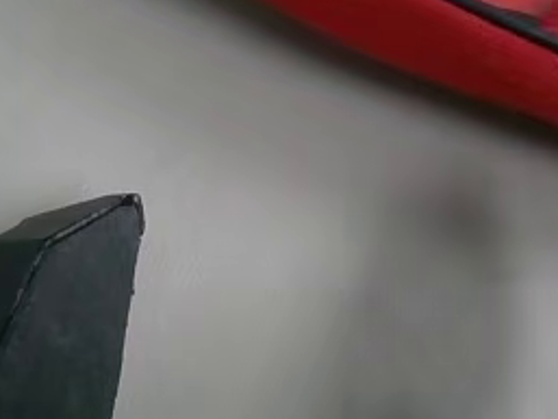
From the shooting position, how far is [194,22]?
132 mm

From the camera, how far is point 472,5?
0.118m

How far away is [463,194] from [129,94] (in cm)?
5.4

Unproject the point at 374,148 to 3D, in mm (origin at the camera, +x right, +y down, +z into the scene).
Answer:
(15, -10, 134)

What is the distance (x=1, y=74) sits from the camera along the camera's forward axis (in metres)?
0.121

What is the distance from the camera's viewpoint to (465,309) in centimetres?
12.9

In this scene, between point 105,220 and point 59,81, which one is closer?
point 105,220

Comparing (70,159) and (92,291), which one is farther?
(70,159)

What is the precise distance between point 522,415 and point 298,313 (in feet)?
0.118

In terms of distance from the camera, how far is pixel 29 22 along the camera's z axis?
0.410 ft

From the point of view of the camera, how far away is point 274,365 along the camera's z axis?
0.118 m

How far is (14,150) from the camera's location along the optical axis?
117 millimetres

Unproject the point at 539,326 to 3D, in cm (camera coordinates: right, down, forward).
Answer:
(4.0, 1.8, 13.1)

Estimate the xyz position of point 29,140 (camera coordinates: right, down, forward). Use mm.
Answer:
(-34, -10, 118)

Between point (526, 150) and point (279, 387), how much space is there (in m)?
0.059

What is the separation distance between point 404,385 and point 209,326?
1.13 inches

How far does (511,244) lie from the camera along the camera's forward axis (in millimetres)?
135

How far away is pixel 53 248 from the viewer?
0.081 m

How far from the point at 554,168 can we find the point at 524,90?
0.024 metres

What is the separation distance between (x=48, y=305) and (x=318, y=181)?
5.9 cm
